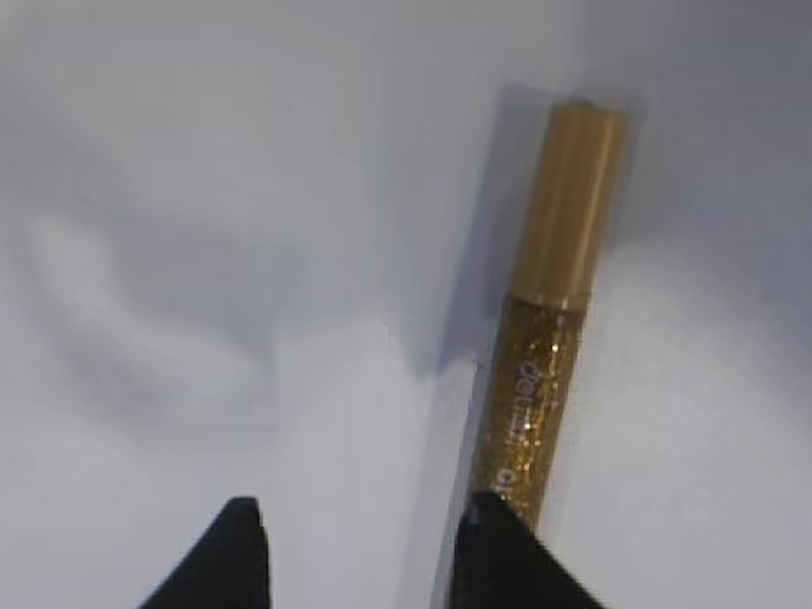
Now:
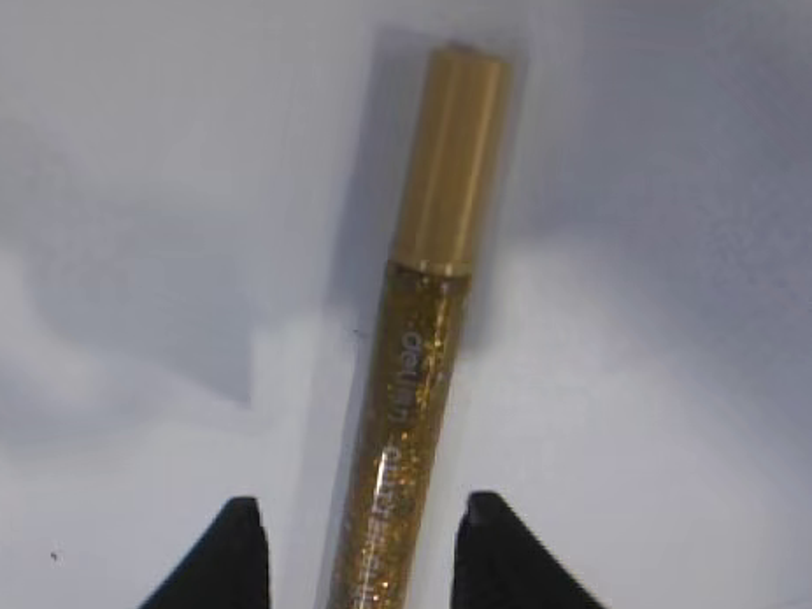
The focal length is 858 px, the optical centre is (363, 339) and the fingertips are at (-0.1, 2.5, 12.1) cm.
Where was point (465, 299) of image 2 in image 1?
[580, 330]
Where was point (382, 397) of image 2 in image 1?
[499, 422]
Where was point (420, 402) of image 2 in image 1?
[534, 428]
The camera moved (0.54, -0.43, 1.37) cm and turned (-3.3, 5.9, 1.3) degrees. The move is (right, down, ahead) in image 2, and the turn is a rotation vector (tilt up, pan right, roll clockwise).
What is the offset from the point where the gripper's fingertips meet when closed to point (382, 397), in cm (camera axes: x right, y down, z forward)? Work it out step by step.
Same point in image 1: (499, 422)
Lens distortion: small
With the camera's turn undone = (499, 422) rotated by (3.3, -5.9, -1.3) degrees = (410, 370)
Disparity in x = 410 - 382 = 28 px
Pixels from centre = 410 - 363 = 47 px
Depth = (focal length * move right - pixels from centre * move ahead) / disparity = (858 * 0.54 - 47 * 1.37) / 28 = (463.32 - 64.39) / 28 = 398.93 / 28 = 14.2 cm
Right of the camera = (x - centre x) * depth / focal length = (382 - 363) * 14.2 / 858 = 0.3 cm
Down from the camera = (y - centre y) * depth / focal length = (397 - 339) * 14.2 / 858 = 1.0 cm
From the fingertips = (right, down, depth) - fingertips = (0.3, 1.0, 14.2) - (-0.1, 2.5, 12.1) = (0.4, -1.5, 2.1) cm
Between the fingers? no
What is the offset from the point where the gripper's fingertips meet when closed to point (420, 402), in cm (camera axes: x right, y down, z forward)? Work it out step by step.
Same point in image 1: (534, 428)
Lens distortion: small
With the camera's turn undone = (534, 428) rotated by (3.3, -5.9, -1.3) degrees = (445, 374)
Disparity in y = 374 - 402 = -28 px
Pixels from centre = 374 - 339 = 35 px
Depth = (focal length * move down - pixels from centre * move ahead) / disparity = (858 * (-0.43) - 35 * 1.37) / (-28) = (-368.94 - 47.95) / (-28) = -416.89 / (-28) = 14.9 cm
Right of the camera = (x - centre x) * depth / focal length = (420 - 363) * 14.9 / 858 = 1.0 cm
Down from the camera = (y - centre y) * depth / focal length = (402 - 339) * 14.9 / 858 = 1.1 cm
From the fingertips = (right, down, depth) - fingertips = (1.0, 1.1, 14.9) - (-0.1, 2.5, 12.1) = (1.1, -1.4, 2.8) cm
Between the fingers? no
